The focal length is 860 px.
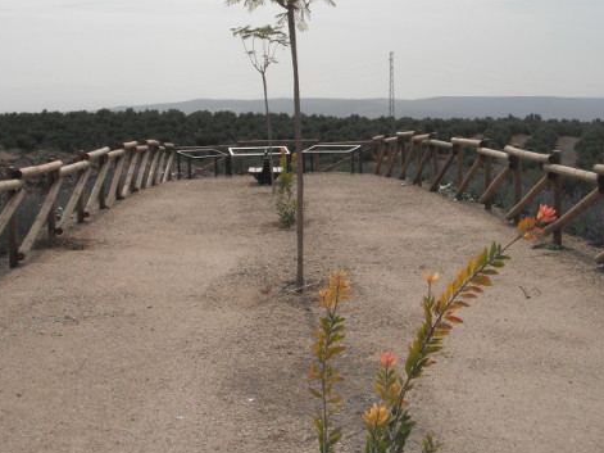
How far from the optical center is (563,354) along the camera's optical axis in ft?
18.8

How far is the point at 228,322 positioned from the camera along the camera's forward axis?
21.6 ft

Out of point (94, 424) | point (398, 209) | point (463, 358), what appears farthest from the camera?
point (398, 209)

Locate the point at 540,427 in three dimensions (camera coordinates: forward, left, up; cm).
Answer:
(447, -122, -102)

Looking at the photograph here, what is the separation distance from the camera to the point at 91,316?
6.78 meters

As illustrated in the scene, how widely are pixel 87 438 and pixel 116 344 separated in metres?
1.68

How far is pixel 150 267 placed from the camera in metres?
8.70

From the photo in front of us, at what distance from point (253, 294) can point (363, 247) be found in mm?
2495

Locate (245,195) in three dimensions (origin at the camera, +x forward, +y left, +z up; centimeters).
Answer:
(1575, 103, 56)

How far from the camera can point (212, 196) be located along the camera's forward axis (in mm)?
15582

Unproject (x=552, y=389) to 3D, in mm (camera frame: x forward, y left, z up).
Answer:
(5051, -1448, -940)

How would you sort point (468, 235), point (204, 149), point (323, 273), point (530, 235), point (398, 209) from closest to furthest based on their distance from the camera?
point (530, 235), point (323, 273), point (468, 235), point (398, 209), point (204, 149)

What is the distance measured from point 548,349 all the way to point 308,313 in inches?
74.2

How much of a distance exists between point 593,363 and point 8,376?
362 centimetres

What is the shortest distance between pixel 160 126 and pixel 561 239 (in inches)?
1323

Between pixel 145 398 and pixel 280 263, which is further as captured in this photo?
pixel 280 263

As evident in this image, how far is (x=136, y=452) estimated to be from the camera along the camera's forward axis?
165 inches

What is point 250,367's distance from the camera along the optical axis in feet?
17.9

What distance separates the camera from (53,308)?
6.98 metres

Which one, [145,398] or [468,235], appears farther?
[468,235]

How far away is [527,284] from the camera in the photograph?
7795mm

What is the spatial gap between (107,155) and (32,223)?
404 cm

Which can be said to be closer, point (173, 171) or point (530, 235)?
point (530, 235)
